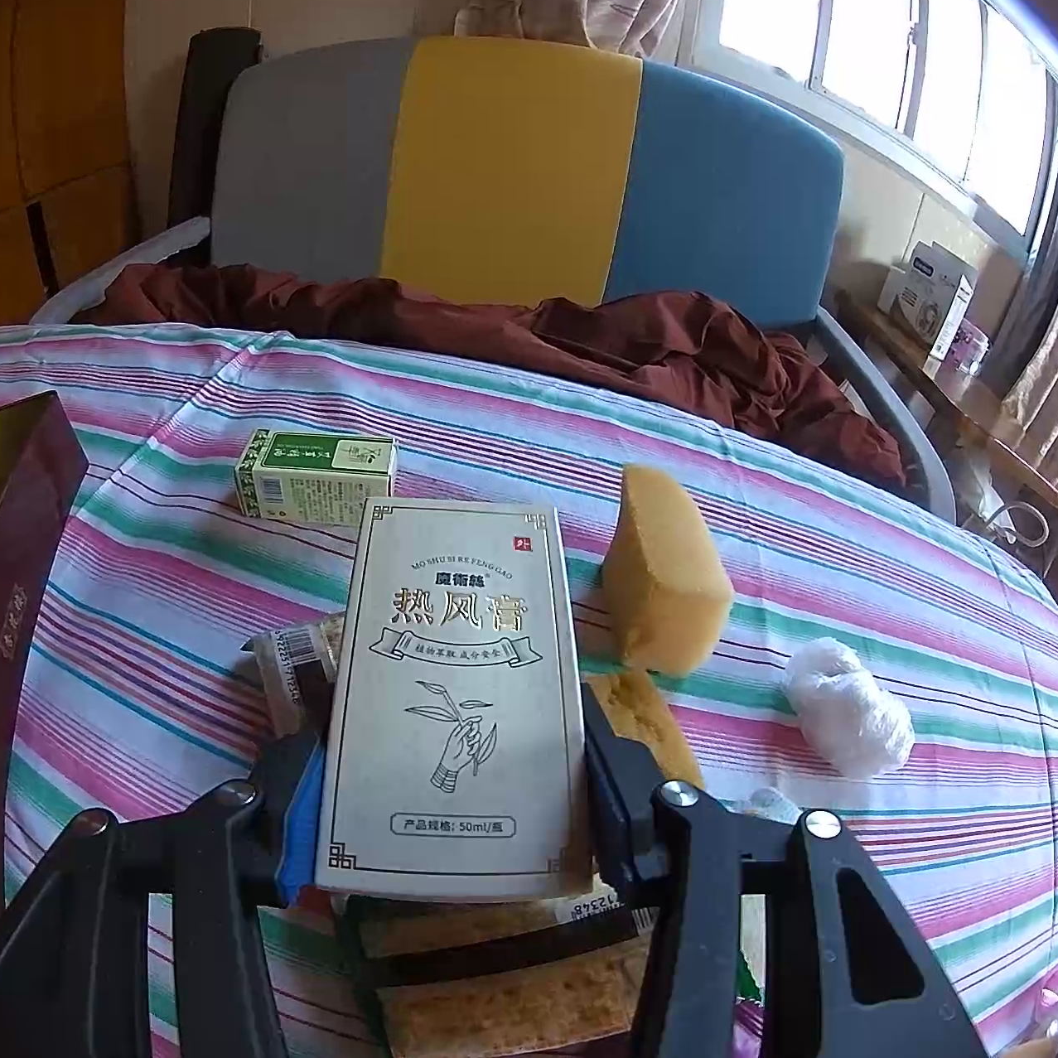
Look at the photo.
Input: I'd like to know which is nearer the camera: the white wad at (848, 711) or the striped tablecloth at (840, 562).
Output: The white wad is closer.
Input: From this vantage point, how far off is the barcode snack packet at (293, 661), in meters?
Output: 0.168 m.
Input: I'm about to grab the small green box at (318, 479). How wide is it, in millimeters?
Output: 42 mm
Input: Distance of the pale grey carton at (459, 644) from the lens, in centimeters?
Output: Approximately 11.0 cm.
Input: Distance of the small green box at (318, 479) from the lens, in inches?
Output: Depth: 8.4 in.
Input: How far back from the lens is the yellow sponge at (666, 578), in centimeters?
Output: Depth: 16.6 cm.
